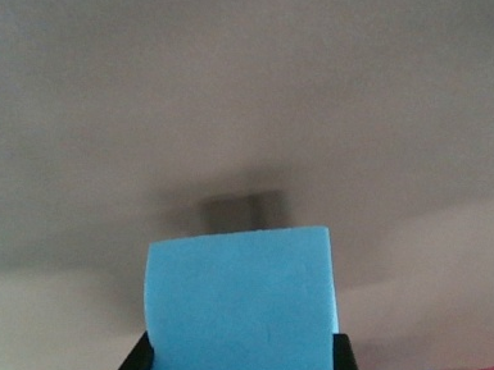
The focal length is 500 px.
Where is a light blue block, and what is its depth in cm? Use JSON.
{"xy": [239, 304], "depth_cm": 14.2}
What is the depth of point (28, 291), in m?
0.20
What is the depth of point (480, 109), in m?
0.17
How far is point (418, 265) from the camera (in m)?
0.23
